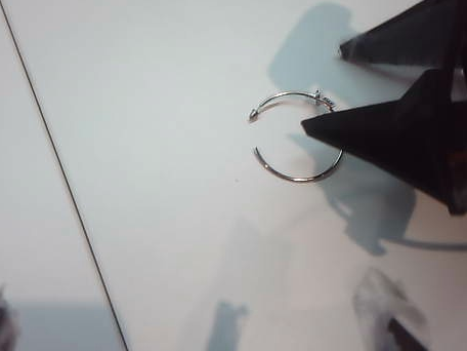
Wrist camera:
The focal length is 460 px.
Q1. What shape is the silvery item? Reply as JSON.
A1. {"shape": "open ring"}

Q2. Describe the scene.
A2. Dark, pointed gripper fingers reach in from the right over a pale surface, with one tip overlapping a thin silvery open ring. A dark line runs down the left side, and soft shadows fall across the surface. Blurry, partly visible things sit along the bottom edge.

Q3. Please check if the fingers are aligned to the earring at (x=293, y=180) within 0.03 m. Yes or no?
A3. No

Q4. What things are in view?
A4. Silvery open ring, dark gripper fingers, pale surface, dark line, blurry translucent object

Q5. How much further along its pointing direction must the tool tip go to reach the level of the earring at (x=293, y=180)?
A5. 0.148 m

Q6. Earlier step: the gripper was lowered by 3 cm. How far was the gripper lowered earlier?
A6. The gripper was lowered by 3 cm.

